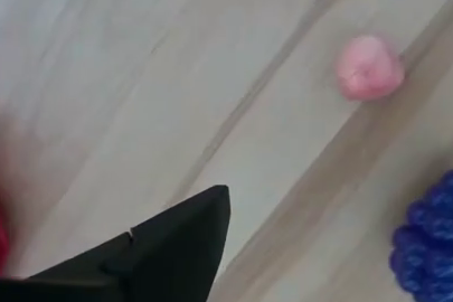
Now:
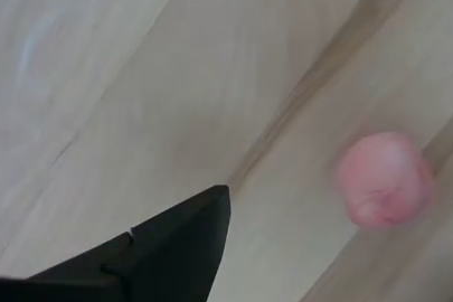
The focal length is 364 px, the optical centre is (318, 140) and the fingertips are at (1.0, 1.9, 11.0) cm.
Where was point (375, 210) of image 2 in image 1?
[360, 80]
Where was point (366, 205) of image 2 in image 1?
[353, 77]
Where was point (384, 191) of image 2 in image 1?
[365, 67]
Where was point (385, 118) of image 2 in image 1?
[377, 24]
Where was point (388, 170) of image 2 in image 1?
[369, 52]
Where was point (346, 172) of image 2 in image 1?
[342, 60]
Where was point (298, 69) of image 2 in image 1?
out of view
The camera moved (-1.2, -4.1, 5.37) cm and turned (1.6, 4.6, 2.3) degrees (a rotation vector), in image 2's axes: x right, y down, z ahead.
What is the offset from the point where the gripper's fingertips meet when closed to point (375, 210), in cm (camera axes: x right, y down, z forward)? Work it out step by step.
In image 1: (360, 80)
Lens distortion: small
With the camera's turn undone = (360, 80) rotated by (-1.6, -4.6, -2.3) degrees = (328, 90)
Disparity in y = 90 − 210 = -120 px
Pixels from centre = 90 − 140 = -50 px
Depth = (focal length × move down − pixels from centre × move ahead) / disparity = (364 × (-4.1) − (-50) × 5.37) / (-120) = (-1492.4 − (-268.5)) / (-120) = -1223.9 / (-120) = 10.2 cm
Right of the camera = (x − centre x) × depth / focal length = (375 − 318) × 10.2 / 364 = 1.6 cm
Down from the camera = (y − centre y) × depth / focal length = (210 − 140) × 10.2 / 364 = 2.0 cm
From the fingertips = (right, down, depth) − fingertips = (1.6, 2.0, 10.2) − (1.0, 1.9, 11.0) = (0.6, 0.1, -0.8) cm
Between the fingers? yes
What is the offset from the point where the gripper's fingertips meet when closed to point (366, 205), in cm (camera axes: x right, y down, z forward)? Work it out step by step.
In image 1: (353, 77)
Lens distortion: small
With the camera's turn undone = (353, 77) rotated by (-1.6, -4.6, -2.3) degrees = (321, 87)
Disparity in y = 87 − 205 = -118 px
Pixels from centre = 87 − 140 = -53 px
Depth = (focal length × move down − pixels from centre × move ahead) / disparity = (364 × (-4.1) − (-53) × 5.37) / (-118) = (-1492.4 − (-284.61)) / (-118) = -1207.79 / (-118) = 10.2 cm
Right of the camera = (x − centre x) × depth / focal length = (366 − 318) × 10.2 / 364 = 1.3 cm
Down from the camera = (y − centre y) × depth / focal length = (205 − 140) × 10.2 / 364 = 1.8 cm
From the fingertips = (right, down, depth) − fingertips = (1.3, 1.8, 10.2) − (1.0, 1.9, 11.0) = (0.3, -0.1, -0.8) cm
Between the fingers? yes
